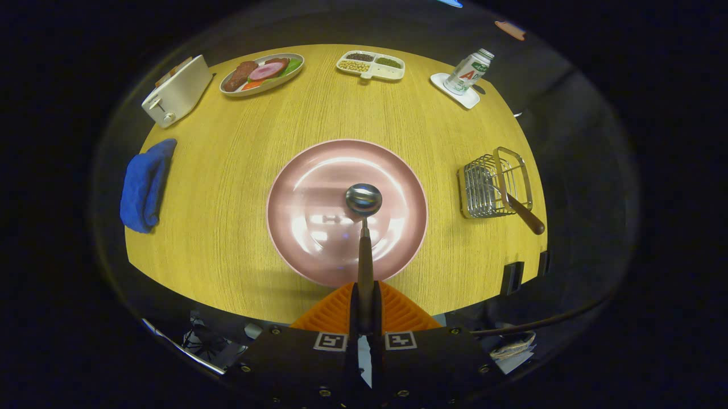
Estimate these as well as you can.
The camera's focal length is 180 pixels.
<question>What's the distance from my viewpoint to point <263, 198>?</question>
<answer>219 mm</answer>
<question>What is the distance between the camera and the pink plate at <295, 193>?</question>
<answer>221 mm</answer>
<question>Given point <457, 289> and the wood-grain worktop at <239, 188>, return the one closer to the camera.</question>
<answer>the wood-grain worktop at <239, 188></answer>
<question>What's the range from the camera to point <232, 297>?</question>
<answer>177 mm</answer>
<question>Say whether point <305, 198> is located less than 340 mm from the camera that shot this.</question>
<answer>yes</answer>
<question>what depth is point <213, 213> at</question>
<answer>196 mm</answer>
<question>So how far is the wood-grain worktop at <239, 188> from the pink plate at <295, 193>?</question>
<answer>93 mm</answer>
